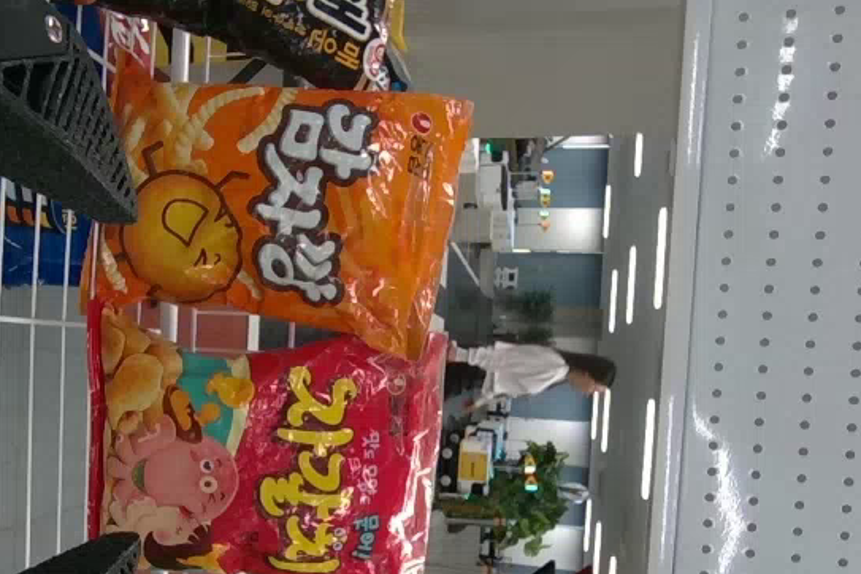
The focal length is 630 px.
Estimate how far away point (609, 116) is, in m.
2.02
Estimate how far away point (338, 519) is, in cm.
37.1
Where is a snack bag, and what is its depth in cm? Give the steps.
Position in the image: (281, 465)
Edges: (93, 435), (434, 468)
Size in pixels = √((434 − 93)² + (468 − 435)²) = 343 px
Actual size ≈ 20.9 cm
Depth = focal length × actual size / size in pixels = 630 × 20.9 / 343 = 38.4 cm
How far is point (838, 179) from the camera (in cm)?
33.9
